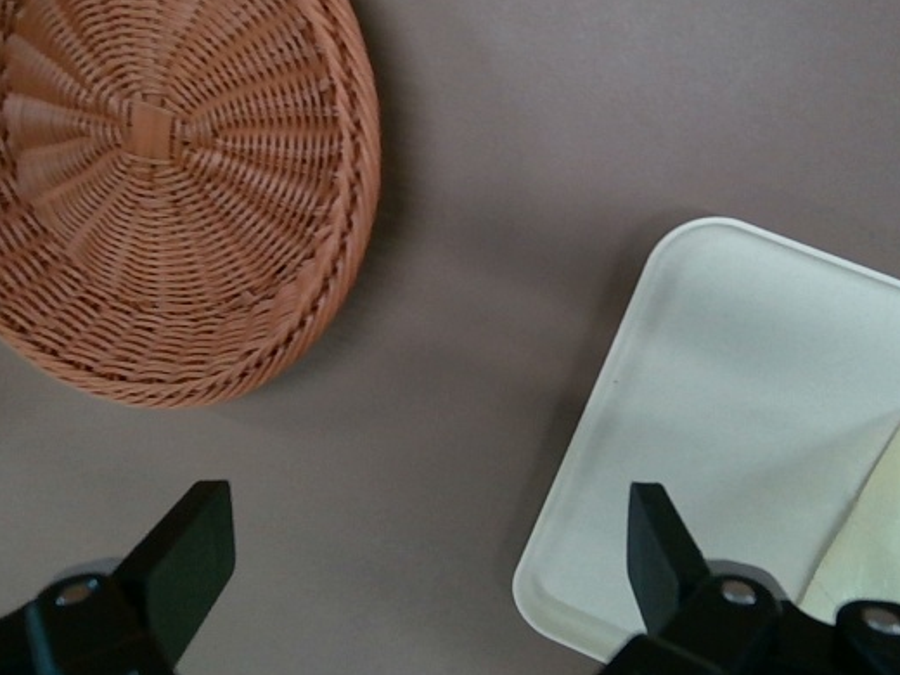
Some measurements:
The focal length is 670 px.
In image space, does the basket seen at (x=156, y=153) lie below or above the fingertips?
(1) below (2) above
(2)
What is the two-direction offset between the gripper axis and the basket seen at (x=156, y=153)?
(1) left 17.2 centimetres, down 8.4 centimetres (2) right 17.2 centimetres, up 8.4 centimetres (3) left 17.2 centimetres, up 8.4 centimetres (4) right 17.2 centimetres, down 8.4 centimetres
(3)
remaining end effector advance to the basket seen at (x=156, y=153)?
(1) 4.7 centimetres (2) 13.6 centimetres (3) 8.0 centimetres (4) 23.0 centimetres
(4)
